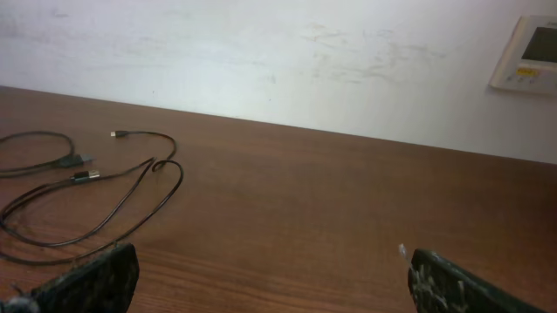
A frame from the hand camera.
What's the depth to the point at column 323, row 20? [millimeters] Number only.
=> 528
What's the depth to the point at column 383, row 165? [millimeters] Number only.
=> 519
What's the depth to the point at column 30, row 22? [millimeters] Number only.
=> 589
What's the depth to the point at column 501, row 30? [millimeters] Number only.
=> 498
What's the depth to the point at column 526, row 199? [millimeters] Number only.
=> 468
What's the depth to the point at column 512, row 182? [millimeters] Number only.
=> 511
